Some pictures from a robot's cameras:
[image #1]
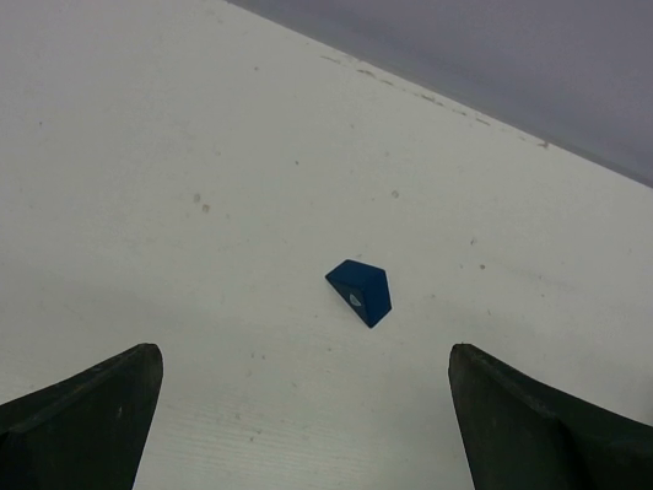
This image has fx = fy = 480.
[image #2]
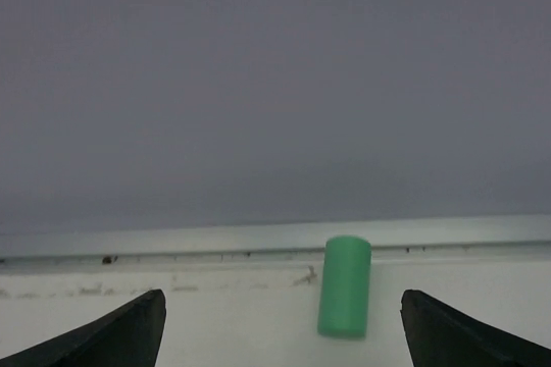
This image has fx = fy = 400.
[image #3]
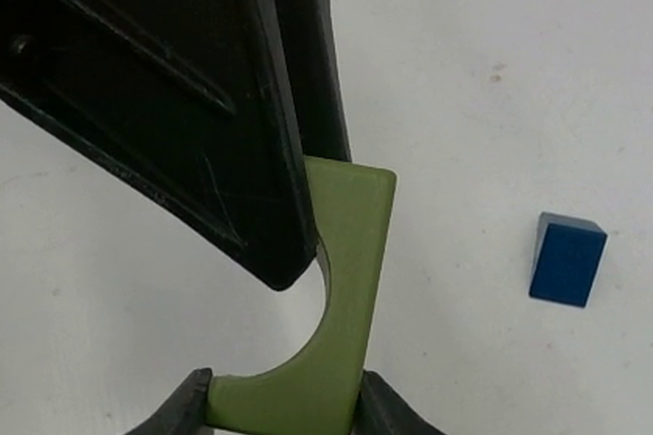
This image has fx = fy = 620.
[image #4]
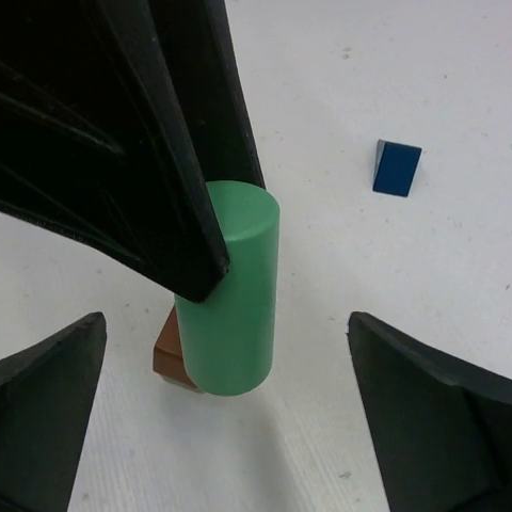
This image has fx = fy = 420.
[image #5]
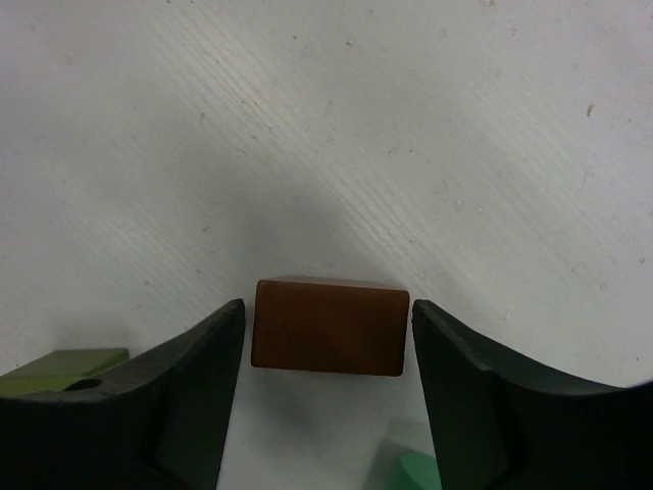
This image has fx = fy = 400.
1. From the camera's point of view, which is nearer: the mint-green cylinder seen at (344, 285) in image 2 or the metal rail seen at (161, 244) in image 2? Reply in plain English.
Closer: the mint-green cylinder
